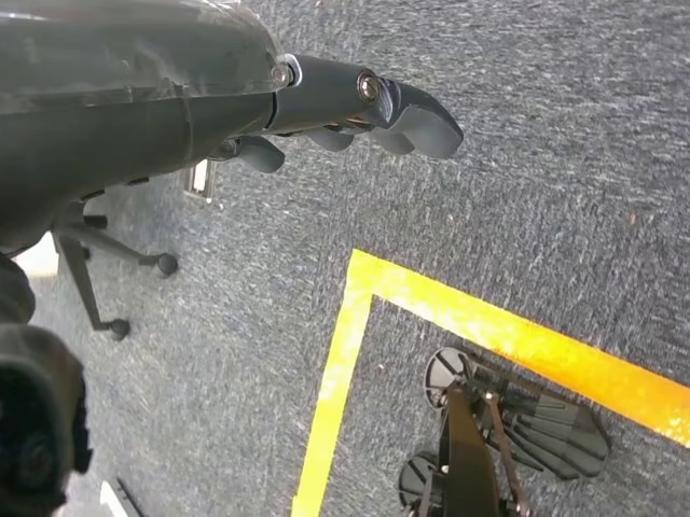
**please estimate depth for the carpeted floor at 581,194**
The depth is 57.9 cm.

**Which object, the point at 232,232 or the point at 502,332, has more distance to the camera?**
I'd go with the point at 232,232.

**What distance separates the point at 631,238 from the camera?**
About 54.9 cm.

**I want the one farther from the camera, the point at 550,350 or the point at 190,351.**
It's the point at 190,351.

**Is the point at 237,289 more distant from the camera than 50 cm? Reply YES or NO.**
YES

